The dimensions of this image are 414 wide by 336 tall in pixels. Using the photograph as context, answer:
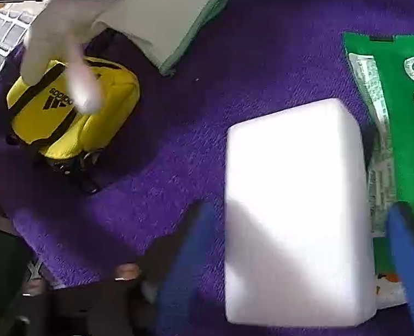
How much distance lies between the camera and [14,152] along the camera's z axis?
0.20m

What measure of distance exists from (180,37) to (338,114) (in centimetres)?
12.4

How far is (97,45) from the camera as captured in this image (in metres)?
0.24

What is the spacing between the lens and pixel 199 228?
0.10 metres

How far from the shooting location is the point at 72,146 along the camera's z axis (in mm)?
169

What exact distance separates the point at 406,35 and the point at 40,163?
0.22 m

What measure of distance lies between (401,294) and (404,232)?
40 millimetres

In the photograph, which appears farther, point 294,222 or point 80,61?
point 80,61

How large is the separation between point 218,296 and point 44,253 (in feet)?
0.29

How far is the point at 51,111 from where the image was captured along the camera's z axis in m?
0.19

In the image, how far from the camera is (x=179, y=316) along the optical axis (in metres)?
0.08

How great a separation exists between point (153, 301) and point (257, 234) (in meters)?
0.05

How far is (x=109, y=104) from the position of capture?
17.5cm

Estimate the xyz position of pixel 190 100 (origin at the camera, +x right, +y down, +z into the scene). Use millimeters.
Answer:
(-10, -38, 189)

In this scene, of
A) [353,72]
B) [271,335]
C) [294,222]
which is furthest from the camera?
[353,72]

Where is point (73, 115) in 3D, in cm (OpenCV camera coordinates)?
(-7.9, -2.7, 18.4)

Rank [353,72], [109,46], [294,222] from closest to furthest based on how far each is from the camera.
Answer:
[294,222], [353,72], [109,46]

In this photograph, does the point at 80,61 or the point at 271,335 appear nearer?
the point at 271,335

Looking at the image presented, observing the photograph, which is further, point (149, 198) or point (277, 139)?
point (149, 198)

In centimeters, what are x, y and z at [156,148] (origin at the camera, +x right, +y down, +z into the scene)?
(-2.8, -1.0, 18.6)

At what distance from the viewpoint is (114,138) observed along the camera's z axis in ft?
0.65

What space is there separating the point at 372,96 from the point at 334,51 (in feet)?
0.12

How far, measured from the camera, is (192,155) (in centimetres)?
17.6
